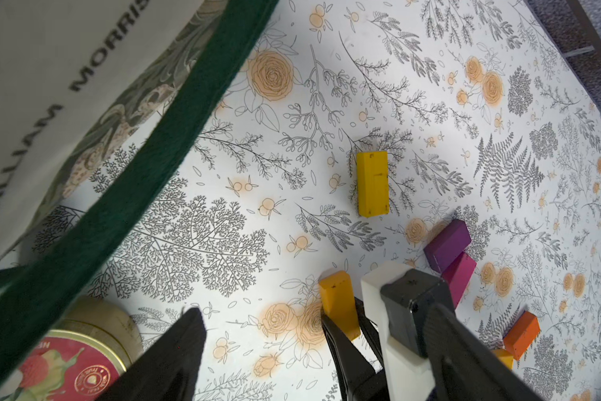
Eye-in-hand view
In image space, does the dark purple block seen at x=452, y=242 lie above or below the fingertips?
The dark purple block seen at x=452, y=242 appears above the fingertips in the photo.
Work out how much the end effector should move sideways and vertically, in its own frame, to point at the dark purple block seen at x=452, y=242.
Aligning the claw with the dark purple block seen at x=452, y=242 in gripper coordinates takes 0.162 m to the right and 0.124 m down.
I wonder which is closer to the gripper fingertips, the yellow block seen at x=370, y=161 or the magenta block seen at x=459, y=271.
The yellow block is closer.
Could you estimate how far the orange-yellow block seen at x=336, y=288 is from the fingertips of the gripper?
The orange-yellow block seen at x=336, y=288 is 0.168 m away.
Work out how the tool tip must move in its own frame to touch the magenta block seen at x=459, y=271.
The TCP reaches the magenta block seen at x=459, y=271 after a tool-frame translation of 0.174 m to the right, 0.157 m down and 0.167 m forward.
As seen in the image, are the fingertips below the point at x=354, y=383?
No.
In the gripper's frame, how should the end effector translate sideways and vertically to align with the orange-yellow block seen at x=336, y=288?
You'd move 0.023 m to the right and 0.121 m down.
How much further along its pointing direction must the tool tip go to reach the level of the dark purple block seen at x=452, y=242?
Around 0.177 m forward.
